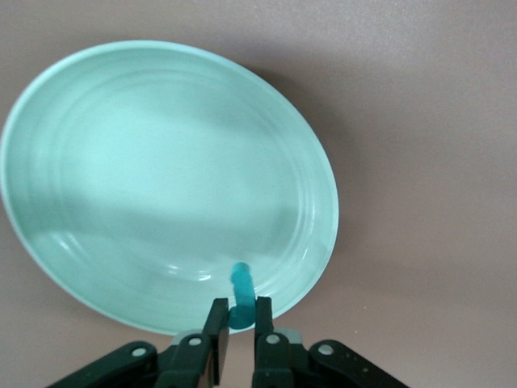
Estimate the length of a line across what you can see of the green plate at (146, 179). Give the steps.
True size ≈ 19.0 cm
Edges: (6, 212), (326, 157)
Size in pixels = √((326 - 6)² + (212 - 157)²) = 325 px
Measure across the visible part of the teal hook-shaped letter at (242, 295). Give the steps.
True size ≈ 1.0 cm
Edges: (234, 295), (255, 296)
Size in pixels = √((255 - 234)² + (296 - 295)²) = 21 px
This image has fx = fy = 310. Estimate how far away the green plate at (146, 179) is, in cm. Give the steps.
Distance from the camera = focal length × true size / size in pixels = 310 × 19.0 / 325 = 18.1 cm
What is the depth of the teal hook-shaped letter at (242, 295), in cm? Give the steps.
Distance from the camera = focal length × true size / size in pixels = 310 × 1.0 / 21 = 14.8 cm
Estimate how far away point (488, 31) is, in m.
0.159
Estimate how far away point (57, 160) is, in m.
0.189
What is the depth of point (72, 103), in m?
0.169
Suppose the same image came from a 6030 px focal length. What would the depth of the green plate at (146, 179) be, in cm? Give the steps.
Distance from the camera = focal length × true size / size in pixels = 6030 × 19.0 / 325 = 352.5 cm
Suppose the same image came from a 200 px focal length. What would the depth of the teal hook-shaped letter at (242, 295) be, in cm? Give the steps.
Distance from the camera = focal length × true size / size in pixels = 200 × 1.0 / 21 = 9.5 cm
